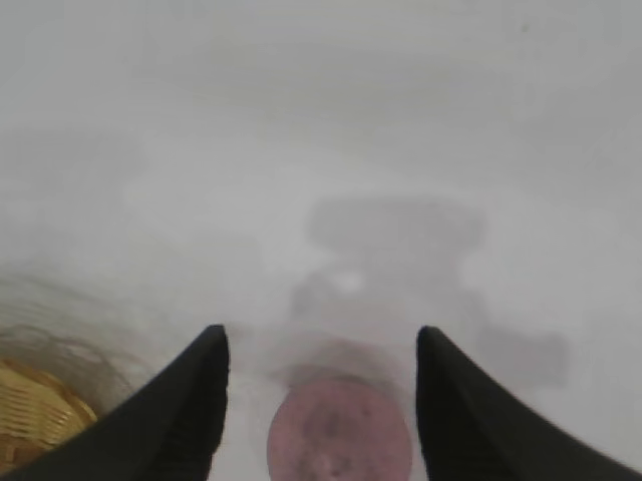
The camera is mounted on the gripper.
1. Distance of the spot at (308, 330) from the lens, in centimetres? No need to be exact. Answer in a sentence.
Along the camera's viewing axis, the spot at (308, 330) is 25 centimetres out.
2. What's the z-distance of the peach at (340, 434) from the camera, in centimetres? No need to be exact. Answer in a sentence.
The peach at (340, 434) appears at a camera distance of 22 centimetres.
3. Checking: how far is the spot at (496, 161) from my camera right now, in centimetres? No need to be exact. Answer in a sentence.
The depth of the spot at (496, 161) is 24 centimetres.
